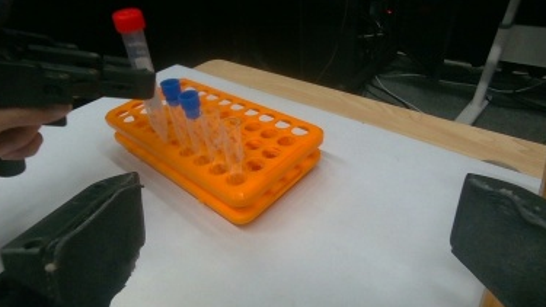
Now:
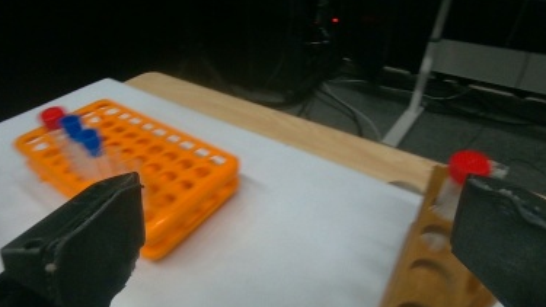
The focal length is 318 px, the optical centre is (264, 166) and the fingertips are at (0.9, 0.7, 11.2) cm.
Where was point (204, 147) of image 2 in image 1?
[285, 119]
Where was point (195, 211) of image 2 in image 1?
[281, 179]
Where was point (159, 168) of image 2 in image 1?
[242, 137]
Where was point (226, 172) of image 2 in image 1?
[309, 143]
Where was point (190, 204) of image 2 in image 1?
[275, 172]
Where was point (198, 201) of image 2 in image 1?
[283, 170]
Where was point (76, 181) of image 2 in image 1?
[164, 149]
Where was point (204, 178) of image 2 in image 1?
[288, 148]
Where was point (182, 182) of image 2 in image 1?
[266, 151]
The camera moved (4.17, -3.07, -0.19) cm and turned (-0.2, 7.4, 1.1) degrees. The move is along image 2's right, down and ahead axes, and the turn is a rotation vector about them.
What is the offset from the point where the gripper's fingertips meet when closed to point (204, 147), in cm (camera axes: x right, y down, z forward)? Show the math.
In image 1: (285, 119)
Lens distortion: small
With the camera's turn undone = (285, 119) rotated by (0.2, -7.4, -1.1) degrees = (243, 118)
Disparity in x = 243 - 204 = 39 px
Pixels from centre = 243 - 264 = -21 px
Depth = (focal length * move right - pixels from centre * move ahead) / disparity = (318 * 4.17 - (-21) * (-0.19)) / 39 = (1326.06 - 3.99) / 39 = 1322.07 / 39 = 33.9 cm
Right of the camera = (x - centre x) * depth / focal length = (204 - 264) * 33.9 / 318 = -6.4 cm
Down from the camera = (y - centre y) * depth / focal length = (147 - 166) * 33.9 / 318 = -2.0 cm
Offset = (right, down, depth) - fingertips = (-6.4, -2.0, 33.9) - (0.9, 0.7, 11.2) = (-7.3, -2.7, 22.7) cm
Between the fingers? no
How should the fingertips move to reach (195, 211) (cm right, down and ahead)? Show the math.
In image 1: (281, 179)
Lens distortion: small
With the camera's turn undone = (281, 179) rotated by (0.2, -7.4, -1.1) degrees = (240, 178)
Disparity in x = 240 - 195 = 45 px
Pixels from centre = 240 - 264 = -24 px
Depth = (focal length * move right - pixels from centre * move ahead) / disparity = (318 * 4.17 - (-24) * (-0.19)) / 45 = (1326.06 - 4.56) / 45 = 1321.5 / 45 = 29.4 cm
Right of the camera = (x - centre x) * depth / focal length = (195 - 264) * 29.4 / 318 = -6.4 cm
Down from the camera = (y - centre y) * depth / focal length = (211 - 166) * 29.4 / 318 = 4.2 cm
Offset = (right, down, depth) - fingertips = (-6.4, 4.2, 29.4) - (0.9, 0.7, 11.2) = (-7.3, 3.5, 18.2) cm
Between the fingers? no
